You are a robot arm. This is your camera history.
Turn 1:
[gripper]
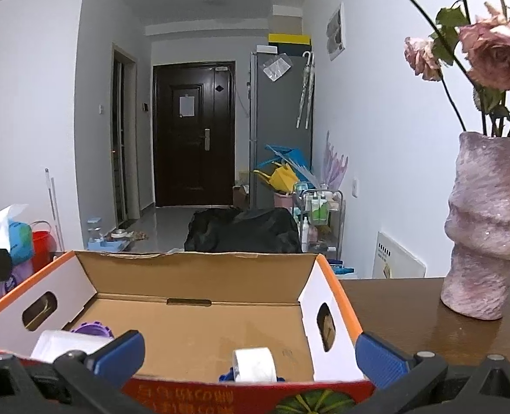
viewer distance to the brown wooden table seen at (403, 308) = 0.39 m
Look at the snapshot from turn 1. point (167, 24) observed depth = 3.89 m
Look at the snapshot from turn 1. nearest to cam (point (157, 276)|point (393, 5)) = Point (157, 276)
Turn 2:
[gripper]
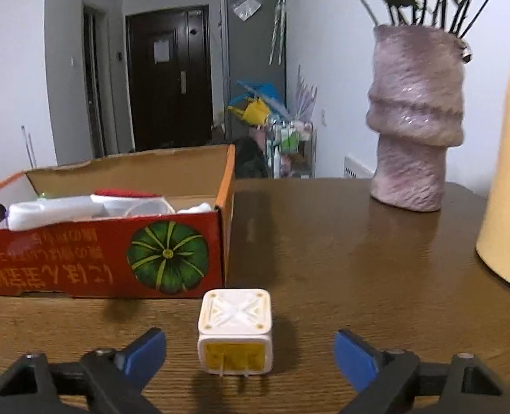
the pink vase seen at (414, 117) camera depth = 0.34 m
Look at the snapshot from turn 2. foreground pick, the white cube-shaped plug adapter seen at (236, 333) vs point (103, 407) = Point (103, 407)
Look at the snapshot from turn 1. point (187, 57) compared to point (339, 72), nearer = Point (339, 72)
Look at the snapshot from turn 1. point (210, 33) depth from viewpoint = 4.10 m
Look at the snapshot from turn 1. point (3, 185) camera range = 2.27 m
